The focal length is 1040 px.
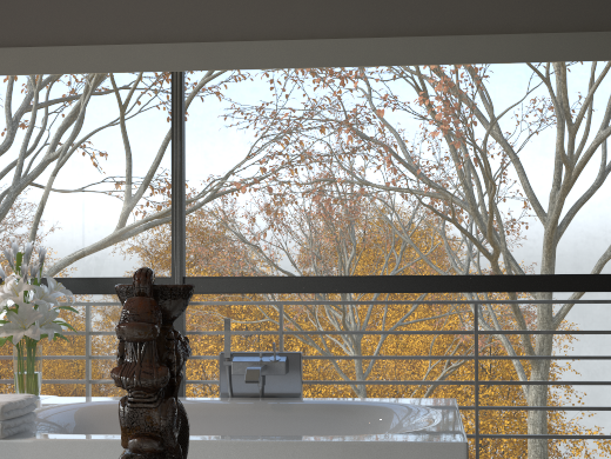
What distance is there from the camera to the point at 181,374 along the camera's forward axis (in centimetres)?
124

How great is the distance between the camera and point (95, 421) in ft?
15.5

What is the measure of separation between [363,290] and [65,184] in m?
3.09

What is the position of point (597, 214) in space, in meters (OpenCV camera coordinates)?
(2.05, -0.10, 7.28)

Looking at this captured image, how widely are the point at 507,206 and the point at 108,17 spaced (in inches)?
121

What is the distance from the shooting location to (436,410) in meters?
4.40

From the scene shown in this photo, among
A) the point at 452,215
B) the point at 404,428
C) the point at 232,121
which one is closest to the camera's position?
the point at 404,428

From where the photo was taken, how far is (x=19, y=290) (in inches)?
203

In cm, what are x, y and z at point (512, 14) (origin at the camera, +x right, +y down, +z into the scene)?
(108, -112, 545)

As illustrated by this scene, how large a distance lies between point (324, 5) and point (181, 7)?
773 millimetres

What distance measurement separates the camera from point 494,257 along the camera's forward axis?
17.6 meters

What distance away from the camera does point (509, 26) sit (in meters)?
5.45

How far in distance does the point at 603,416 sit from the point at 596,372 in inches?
11.6

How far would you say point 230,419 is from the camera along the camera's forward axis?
4749mm

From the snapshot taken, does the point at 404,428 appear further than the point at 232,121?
No

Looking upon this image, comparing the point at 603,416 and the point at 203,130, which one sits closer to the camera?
the point at 603,416

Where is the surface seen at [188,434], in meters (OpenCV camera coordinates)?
(-0.14, 0.24, 1.23)

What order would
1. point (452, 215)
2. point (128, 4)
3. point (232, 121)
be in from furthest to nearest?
point (452, 215)
point (232, 121)
point (128, 4)

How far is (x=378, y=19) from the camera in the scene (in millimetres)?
5525

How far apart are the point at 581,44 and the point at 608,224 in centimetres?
218

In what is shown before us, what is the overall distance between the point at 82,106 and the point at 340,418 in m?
14.1

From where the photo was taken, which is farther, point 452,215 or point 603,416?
point 452,215

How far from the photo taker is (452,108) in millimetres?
15117
